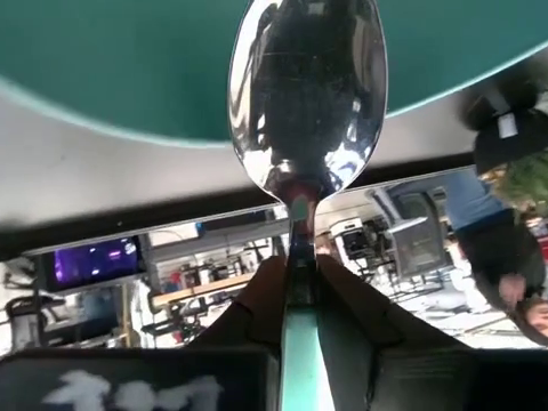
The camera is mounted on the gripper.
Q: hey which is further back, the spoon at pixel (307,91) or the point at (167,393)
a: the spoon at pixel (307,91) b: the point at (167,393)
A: a
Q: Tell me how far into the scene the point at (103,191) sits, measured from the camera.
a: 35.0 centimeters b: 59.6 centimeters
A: a
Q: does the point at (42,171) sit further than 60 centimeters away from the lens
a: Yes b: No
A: b
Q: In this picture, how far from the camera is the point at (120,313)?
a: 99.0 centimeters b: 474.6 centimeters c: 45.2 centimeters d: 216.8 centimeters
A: d
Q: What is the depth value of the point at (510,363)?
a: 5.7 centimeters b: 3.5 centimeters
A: b
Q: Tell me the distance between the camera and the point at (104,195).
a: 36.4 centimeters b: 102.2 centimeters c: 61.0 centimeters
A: a
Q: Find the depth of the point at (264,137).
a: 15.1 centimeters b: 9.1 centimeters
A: b
